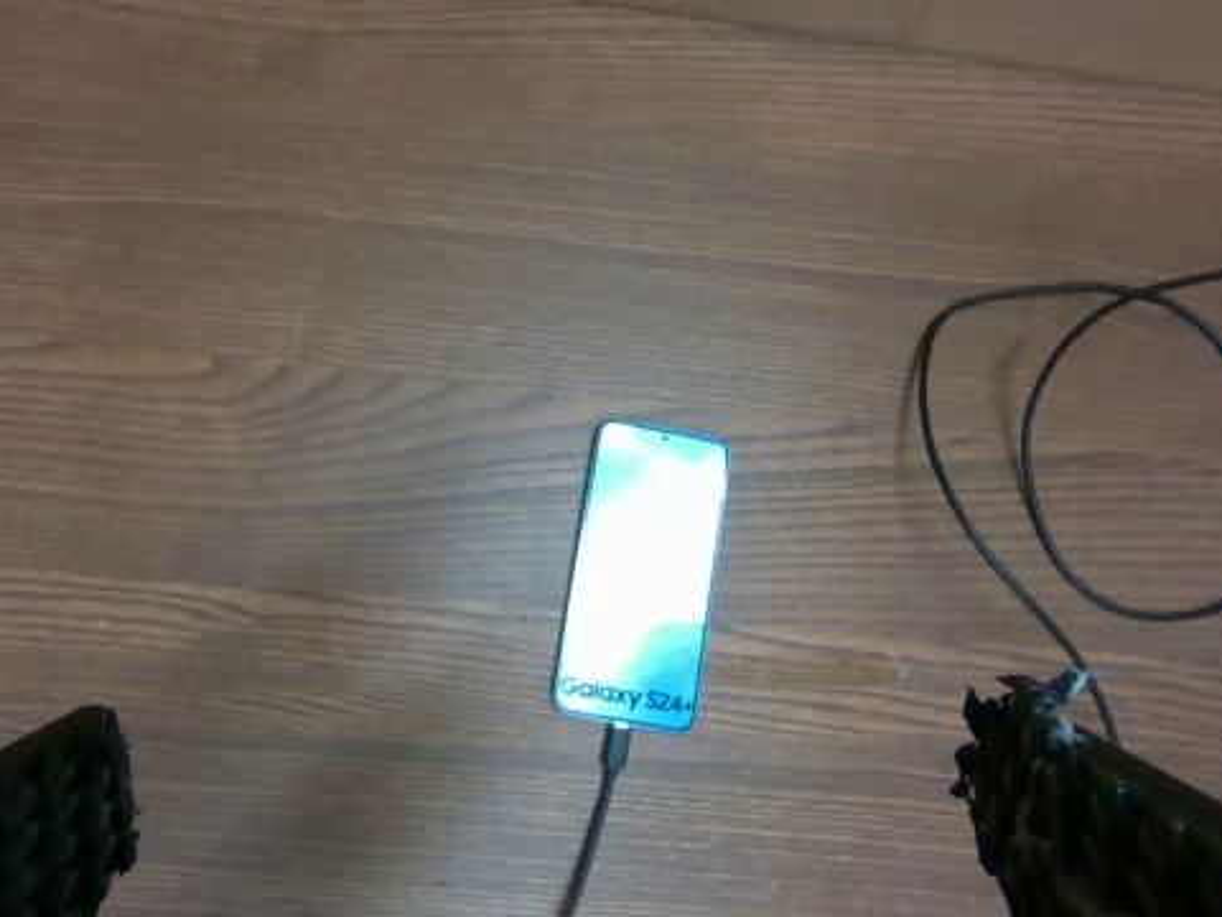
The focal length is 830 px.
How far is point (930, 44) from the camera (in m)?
0.53
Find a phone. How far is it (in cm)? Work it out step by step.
Position in the image: (632, 661)
Edges: (621, 721), (669, 432)
Size in pixels = √((669 - 621)² + (721 - 432)²) = 293 px
Real size ≈ 15.6 cm
Distance from the camera = focal length × real size / size in pixels = 830 × 15.6 / 293 = 44.2 cm
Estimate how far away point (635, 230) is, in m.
0.49
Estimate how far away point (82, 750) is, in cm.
8.8
